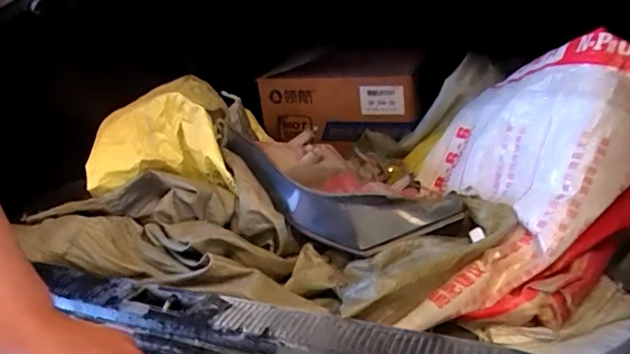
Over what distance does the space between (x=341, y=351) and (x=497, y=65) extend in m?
0.73

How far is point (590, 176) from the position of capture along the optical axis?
2.097ft

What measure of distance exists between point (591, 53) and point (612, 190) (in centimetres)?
19.8

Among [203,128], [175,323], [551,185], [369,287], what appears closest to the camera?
[175,323]

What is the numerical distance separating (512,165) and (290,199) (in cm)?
33.6

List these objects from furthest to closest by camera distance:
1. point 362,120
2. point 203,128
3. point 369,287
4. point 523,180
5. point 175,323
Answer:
point 362,120
point 203,128
point 523,180
point 369,287
point 175,323

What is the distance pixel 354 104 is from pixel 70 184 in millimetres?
707

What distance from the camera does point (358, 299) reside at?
1.975 feet

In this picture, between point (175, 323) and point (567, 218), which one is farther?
point (567, 218)

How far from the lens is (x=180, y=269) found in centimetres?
75.7

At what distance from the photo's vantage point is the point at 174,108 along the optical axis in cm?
85.6

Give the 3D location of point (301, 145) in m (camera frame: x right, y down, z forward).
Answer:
(-0.024, -0.056, 0.888)

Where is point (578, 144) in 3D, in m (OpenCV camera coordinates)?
(0.342, -0.043, 0.663)

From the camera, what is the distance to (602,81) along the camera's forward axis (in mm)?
674

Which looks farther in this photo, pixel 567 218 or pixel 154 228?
pixel 154 228

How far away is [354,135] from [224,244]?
19.92 inches

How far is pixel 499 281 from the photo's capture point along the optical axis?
657 millimetres

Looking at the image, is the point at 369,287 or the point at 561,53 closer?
the point at 369,287

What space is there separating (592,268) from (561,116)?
206 millimetres

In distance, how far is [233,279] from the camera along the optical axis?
0.68 m

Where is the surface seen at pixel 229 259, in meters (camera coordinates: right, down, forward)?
(-0.116, 0.113, 0.695)

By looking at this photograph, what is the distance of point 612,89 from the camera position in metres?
0.67

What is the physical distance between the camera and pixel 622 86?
2.171 feet
